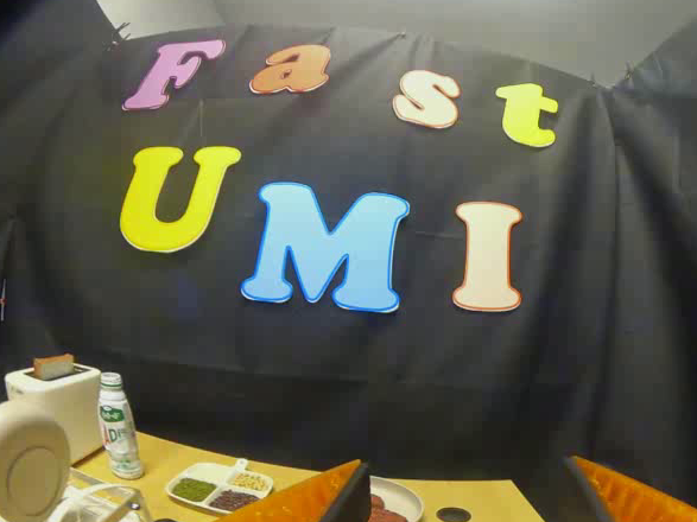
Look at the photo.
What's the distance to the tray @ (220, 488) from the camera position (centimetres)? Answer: It's roughly 48.6 centimetres from the lens.
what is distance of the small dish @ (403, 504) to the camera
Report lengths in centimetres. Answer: Roughly 45.7 centimetres from the viewpoint.
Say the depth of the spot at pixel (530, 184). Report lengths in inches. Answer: Roughly 38.1 inches from the viewpoint.
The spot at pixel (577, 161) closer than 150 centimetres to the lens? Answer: yes
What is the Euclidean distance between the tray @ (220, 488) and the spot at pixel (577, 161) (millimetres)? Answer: About 1247 millimetres.
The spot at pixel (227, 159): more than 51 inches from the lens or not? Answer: no
